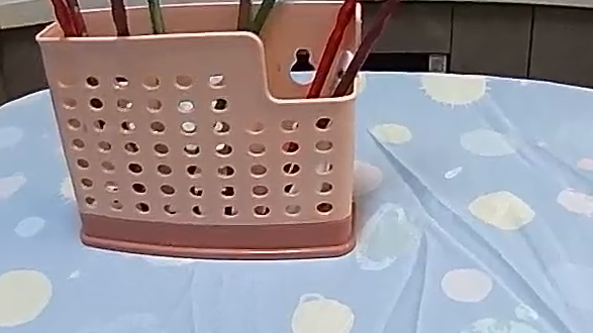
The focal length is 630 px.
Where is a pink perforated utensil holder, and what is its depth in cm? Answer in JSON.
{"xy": [195, 140], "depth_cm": 35.0}
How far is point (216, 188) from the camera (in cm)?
36.8
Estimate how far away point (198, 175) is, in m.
0.364
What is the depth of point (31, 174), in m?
0.484
